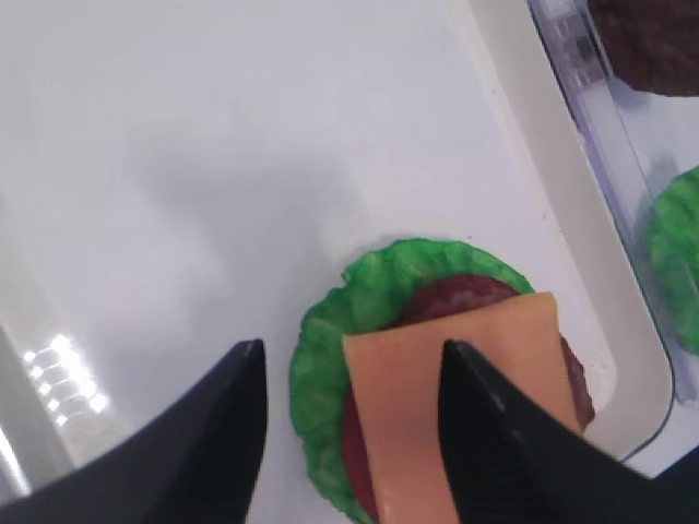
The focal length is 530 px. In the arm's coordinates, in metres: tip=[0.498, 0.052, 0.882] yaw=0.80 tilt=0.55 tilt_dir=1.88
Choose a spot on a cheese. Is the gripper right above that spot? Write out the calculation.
Cheese: at (394, 365)
Going straight down, the gripper lands at: (291, 336)
Gap right in the picture ≈ 0.025 m
Gap up in the picture ≈ -0.007 m
Picture right, in the arm's axes = (cos(yaw), sin(yaw)) = (cos(0.80), sin(0.80)) = (0.697, 0.717)
Picture up, in the arm's axes = (-sin(yaw), cos(yaw)) = (-0.717, 0.697)
Move = gap right × picture right + gap up × picture up = 0.025 × (0.697, 0.717) + (-0.007) × (-0.717, 0.697) = (0.022, 0.013) m
Target = tip + move = (0.498, 0.052) + (0.022, 0.013) = (0.520, 0.065) m
Length of the move = √(0.022² + 0.013²) = 0.026 m
Lined up (within 0.02 m)? 0.026 ≥ 0.02, so no
